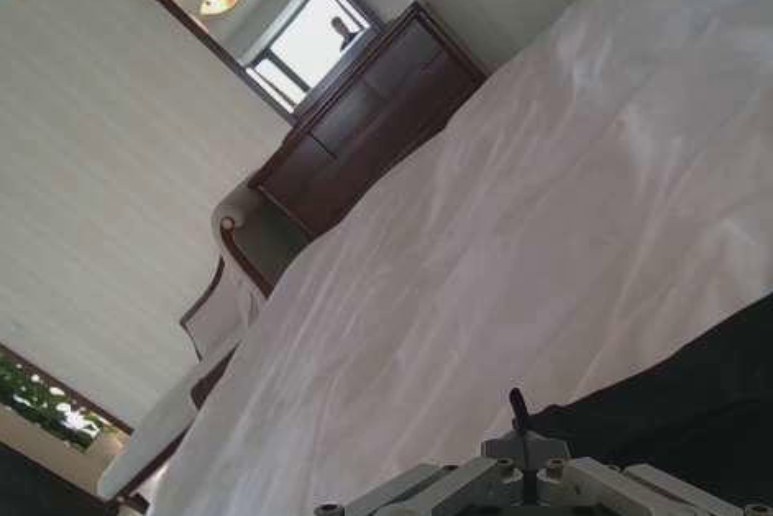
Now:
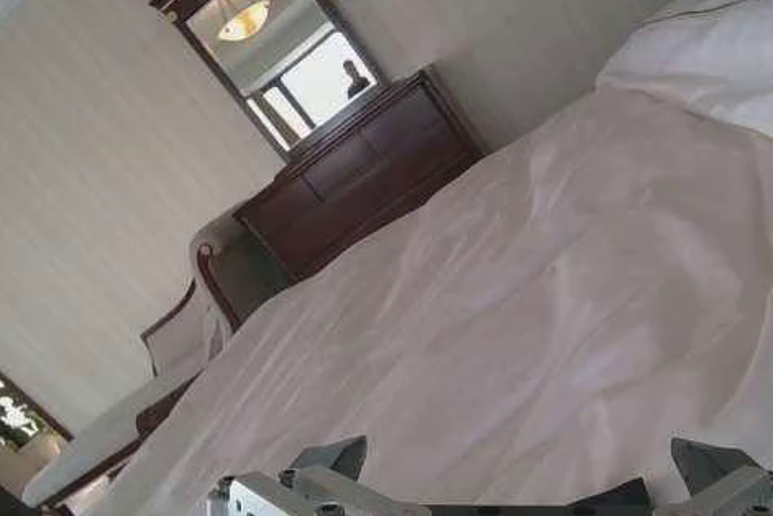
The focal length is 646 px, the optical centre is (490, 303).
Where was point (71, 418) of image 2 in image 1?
[128, 412]
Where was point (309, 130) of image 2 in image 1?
[308, 92]
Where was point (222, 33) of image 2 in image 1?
[204, 7]
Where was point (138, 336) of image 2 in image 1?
[178, 323]
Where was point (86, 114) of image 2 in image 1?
[84, 107]
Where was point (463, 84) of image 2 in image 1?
[459, 13]
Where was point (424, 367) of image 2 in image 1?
[494, 250]
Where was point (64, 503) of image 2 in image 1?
[137, 492]
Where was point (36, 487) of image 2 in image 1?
[108, 481]
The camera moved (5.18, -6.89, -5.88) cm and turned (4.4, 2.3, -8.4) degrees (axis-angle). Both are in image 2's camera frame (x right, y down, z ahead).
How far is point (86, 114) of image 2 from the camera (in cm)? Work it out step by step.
Same point in image 1: (84, 107)
Lens distortion: small
Without the rotation = (84, 107) rotated by (-4.4, -2.3, 8.4) degrees = (87, 97)
Shift in y = 97 - 114 = -17 px
Pixels from centre = 97 - 303 = -206 px
Depth = (focal length · move down - pixels from centre · move ahead) / shift = (646 · (-6.89) - (-206) · (-5.88)) / (-17) = (-4450.94 - 1211.28) / (-17) = -5662.22 / (-17) = 333.1 cm
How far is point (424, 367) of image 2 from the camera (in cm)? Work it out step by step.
Same point in image 1: (494, 250)
Lens distortion: small
Without the rotation = (494, 250) rotated by (-4.4, -2.3, 8.4) degrees = (472, 299)
Shift in y = 299 - 367 = -68 px
Pixels from centre = 299 - 303 = -4 px
Depth = (focal length · move down - pixels from centre · move ahead) / shift = (646 · (-6.89) - (-4) · (-5.88)) / (-68) = (-4450.94 - 23.52) / (-68) = -4474.46 / (-68) = 65.8 cm
